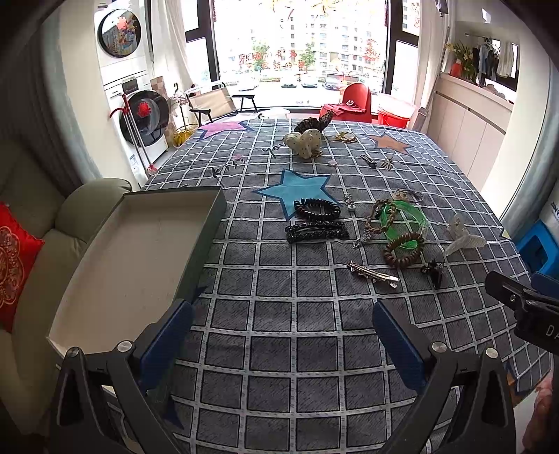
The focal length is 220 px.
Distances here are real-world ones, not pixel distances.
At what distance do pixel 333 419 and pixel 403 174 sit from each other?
426 millimetres

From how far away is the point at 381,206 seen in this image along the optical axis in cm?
30.1

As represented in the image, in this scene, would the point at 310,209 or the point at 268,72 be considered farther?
the point at 268,72

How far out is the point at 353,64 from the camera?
1.510 metres

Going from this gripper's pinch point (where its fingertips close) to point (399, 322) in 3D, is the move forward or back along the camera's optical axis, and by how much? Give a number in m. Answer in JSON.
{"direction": "back", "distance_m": 0.051}

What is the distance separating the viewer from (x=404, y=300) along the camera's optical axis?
203 millimetres

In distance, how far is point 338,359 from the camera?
0.170 m

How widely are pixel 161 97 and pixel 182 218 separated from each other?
1.773m

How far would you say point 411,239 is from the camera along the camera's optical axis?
0.232 metres

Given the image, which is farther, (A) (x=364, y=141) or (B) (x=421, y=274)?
(A) (x=364, y=141)

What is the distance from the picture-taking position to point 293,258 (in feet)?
0.818

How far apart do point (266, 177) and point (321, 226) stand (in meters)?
0.151

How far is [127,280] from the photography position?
22.7 centimetres

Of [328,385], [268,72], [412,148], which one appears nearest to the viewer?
[328,385]

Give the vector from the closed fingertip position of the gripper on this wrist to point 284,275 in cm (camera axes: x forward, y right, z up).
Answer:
(10.5, 0.4, -0.5)

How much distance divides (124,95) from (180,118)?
3.539 feet

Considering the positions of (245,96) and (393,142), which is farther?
(245,96)

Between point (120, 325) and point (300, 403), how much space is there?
214 millimetres

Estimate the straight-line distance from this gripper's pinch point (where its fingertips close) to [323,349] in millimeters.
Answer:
91

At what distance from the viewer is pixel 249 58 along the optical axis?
1546 millimetres

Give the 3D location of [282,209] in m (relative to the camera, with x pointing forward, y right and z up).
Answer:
(0.307, 0.002, 0.042)

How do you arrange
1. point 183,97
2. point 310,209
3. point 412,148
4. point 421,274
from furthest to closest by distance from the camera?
1. point 183,97
2. point 412,148
3. point 310,209
4. point 421,274

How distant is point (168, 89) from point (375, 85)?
2039 millimetres

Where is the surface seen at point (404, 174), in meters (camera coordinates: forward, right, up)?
(0.374, 0.250, 0.130)

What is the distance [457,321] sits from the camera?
17.6 cm

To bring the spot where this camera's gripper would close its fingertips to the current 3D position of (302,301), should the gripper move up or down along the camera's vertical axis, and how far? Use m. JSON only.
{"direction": "down", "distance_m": 0.029}

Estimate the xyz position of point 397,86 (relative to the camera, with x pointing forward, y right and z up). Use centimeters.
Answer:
(155.1, 118.0, 155.0)
